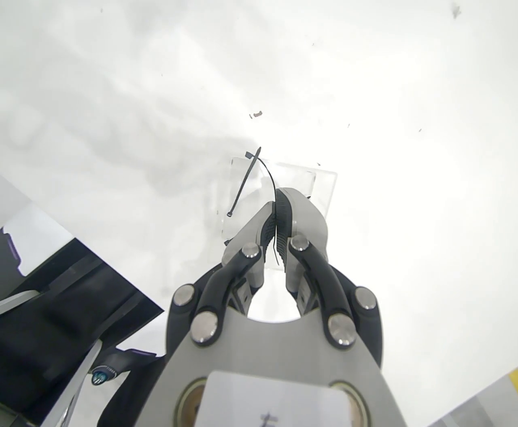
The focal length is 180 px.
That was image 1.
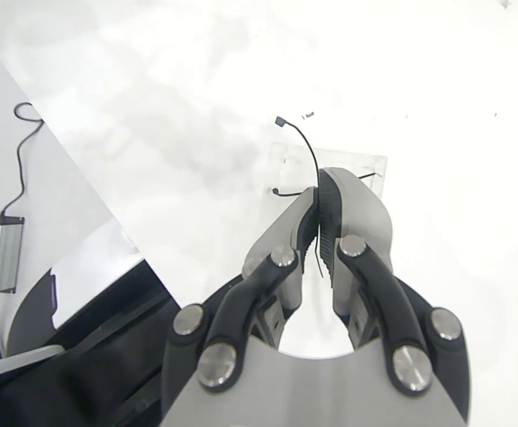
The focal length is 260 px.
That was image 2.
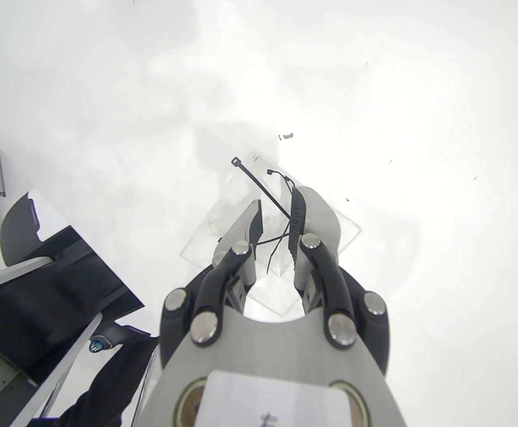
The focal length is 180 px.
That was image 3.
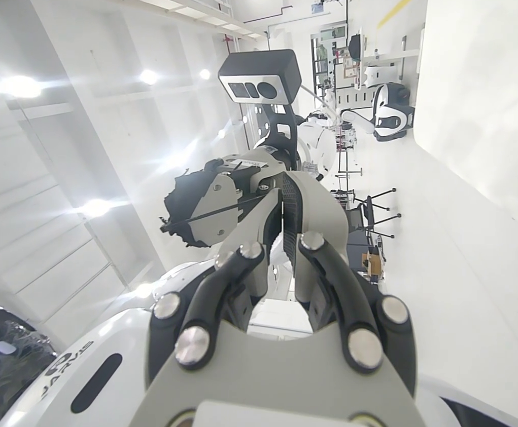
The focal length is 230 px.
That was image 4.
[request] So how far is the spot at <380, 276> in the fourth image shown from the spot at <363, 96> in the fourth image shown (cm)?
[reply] 317.3 cm
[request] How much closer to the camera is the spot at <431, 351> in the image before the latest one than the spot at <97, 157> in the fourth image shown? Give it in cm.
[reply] 333.0 cm
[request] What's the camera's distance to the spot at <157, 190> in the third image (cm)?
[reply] 15.9 cm
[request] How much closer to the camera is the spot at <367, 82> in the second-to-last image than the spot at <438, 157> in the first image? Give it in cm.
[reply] 5.5 cm
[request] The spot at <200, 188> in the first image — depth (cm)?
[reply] 17.7 cm
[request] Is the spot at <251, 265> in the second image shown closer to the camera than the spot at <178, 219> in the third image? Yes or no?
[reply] Yes
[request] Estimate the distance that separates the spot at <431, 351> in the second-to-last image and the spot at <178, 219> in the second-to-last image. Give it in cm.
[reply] 31.4 cm
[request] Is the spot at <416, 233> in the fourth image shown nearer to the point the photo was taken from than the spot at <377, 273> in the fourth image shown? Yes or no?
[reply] Yes
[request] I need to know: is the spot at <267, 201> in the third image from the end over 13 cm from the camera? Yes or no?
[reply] Yes
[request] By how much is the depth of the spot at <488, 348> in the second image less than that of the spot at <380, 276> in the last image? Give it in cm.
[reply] 392.4 cm
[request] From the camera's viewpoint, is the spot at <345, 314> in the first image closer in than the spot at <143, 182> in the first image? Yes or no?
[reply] Yes
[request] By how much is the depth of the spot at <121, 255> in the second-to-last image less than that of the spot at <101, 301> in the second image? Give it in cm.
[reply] 52.3 cm
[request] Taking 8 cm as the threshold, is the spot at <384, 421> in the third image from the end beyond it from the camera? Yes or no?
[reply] No
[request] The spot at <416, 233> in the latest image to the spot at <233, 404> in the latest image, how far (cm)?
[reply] 294.0 cm
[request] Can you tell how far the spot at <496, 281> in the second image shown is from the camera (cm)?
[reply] 18.5 cm
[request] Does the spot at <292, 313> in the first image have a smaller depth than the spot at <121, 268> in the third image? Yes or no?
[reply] No
